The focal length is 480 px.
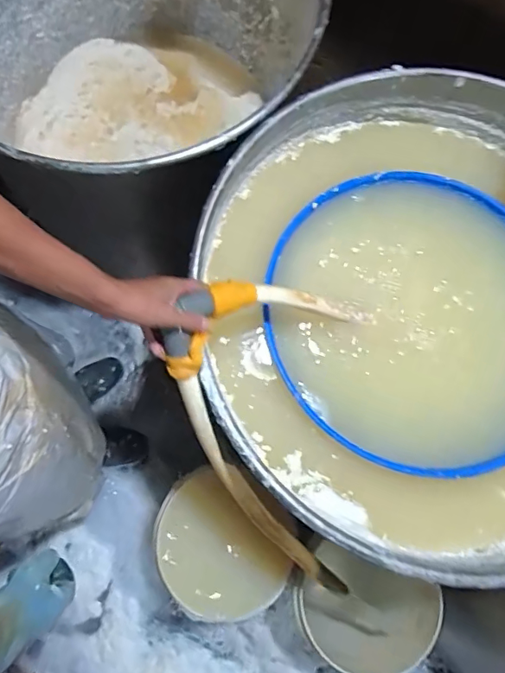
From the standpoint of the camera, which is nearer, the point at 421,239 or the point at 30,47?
the point at 421,239

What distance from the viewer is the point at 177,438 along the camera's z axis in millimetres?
1438

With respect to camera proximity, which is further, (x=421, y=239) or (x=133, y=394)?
(x=133, y=394)

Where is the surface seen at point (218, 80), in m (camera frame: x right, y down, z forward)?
(-0.106, -0.782, 1.406)

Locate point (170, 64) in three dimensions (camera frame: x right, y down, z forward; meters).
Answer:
(-0.252, -0.837, 1.400)

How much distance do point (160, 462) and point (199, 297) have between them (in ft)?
2.886

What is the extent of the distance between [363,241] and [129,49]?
104.2 centimetres

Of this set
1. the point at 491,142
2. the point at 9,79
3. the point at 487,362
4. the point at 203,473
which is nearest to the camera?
the point at 487,362

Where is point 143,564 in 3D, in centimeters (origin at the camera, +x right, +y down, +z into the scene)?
(-30.7, 63.0, 137.6)

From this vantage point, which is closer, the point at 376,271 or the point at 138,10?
the point at 376,271

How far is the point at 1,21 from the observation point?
42.84 inches

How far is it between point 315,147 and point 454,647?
1.240 meters

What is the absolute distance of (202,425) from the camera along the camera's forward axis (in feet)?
2.418

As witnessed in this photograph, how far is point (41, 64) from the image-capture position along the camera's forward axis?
1.310 m

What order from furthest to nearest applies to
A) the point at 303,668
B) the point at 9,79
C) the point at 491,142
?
1. the point at 303,668
2. the point at 9,79
3. the point at 491,142

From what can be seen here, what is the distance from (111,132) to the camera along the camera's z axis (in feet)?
4.312

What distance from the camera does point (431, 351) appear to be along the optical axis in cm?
85.4

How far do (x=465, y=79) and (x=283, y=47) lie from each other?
0.533 m

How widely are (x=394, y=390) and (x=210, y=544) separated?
544mm

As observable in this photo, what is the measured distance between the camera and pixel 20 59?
1220 millimetres

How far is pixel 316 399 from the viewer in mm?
837

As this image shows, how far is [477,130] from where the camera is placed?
3.066 ft

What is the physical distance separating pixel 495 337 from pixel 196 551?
74.4 centimetres
